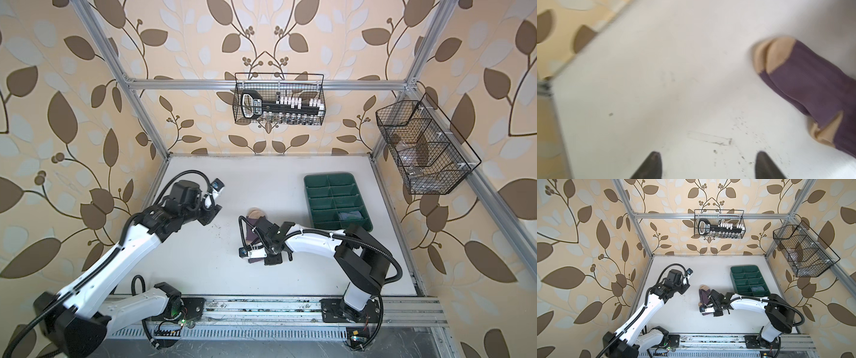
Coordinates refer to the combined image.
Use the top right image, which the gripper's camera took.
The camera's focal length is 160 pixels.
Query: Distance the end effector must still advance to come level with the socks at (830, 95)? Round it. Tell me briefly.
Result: 6 inches ahead.
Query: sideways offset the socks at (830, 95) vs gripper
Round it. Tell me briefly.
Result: It's 8 inches right.
